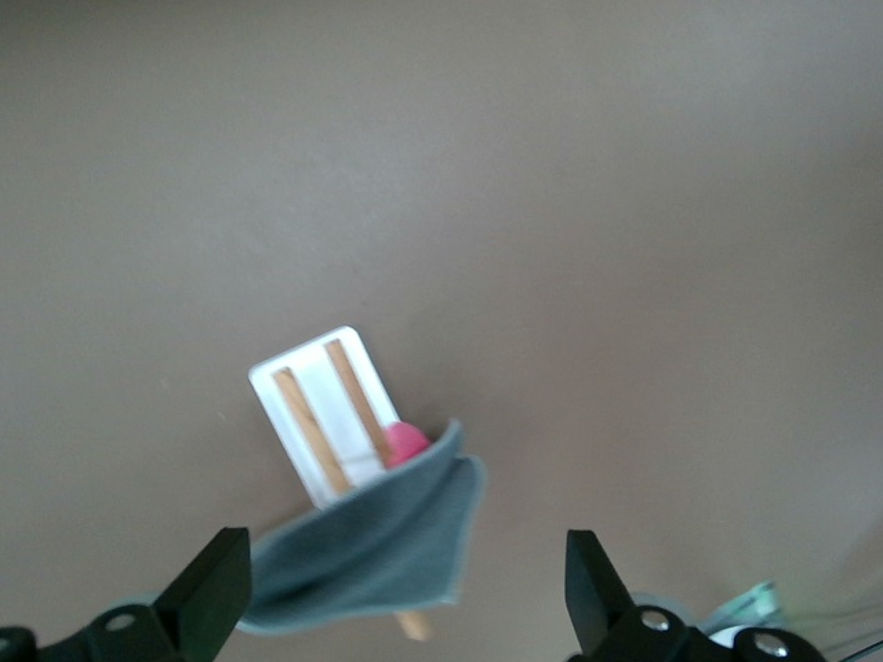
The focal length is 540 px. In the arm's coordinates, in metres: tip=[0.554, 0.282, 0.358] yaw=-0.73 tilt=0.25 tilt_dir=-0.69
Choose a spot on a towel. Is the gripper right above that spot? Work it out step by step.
Towel: at (384, 550)
Spot straight below the gripper: (341, 375)
Error right in the image ≈ 0.020 m
Error up in the image ≈ -0.117 m
Image right, in the arm's axes = (cos(yaw), sin(yaw)) = (cos(-0.73), sin(-0.73)) = (0.745, -0.667)
Image up, in the arm's axes = (-sin(yaw), cos(yaw)) = (0.667, 0.745)
Move = error right · image right + error up · image up = 0.020 · (0.745, -0.667) + (-0.117) · (0.667, 0.745) = (-0.063, -0.101) m
Goal = tip + move = (0.554, 0.282) + (-0.063, -0.101) = (0.491, 0.181) m
Distance to move = √((-0.063)² + (-0.101)²) = 0.119 m
Lined up (within 0.02 m)? 0.119 ≥ 0.02, so no
